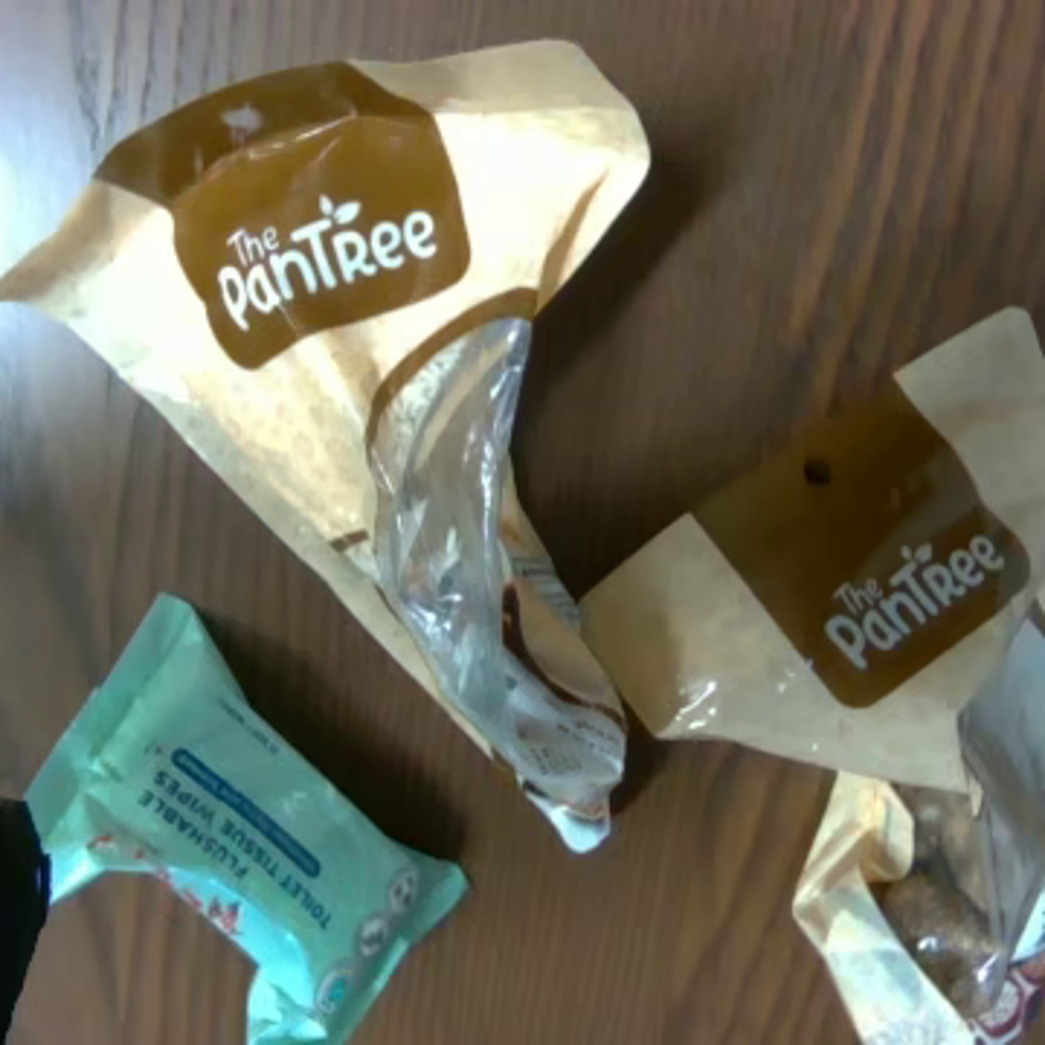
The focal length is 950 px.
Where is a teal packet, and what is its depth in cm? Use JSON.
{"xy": [175, 796], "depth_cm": 23.0}
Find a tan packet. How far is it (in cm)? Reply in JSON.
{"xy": [317, 245], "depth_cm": 20.2}
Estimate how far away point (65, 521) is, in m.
0.25
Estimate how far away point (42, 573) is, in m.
0.26
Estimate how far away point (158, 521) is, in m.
0.26
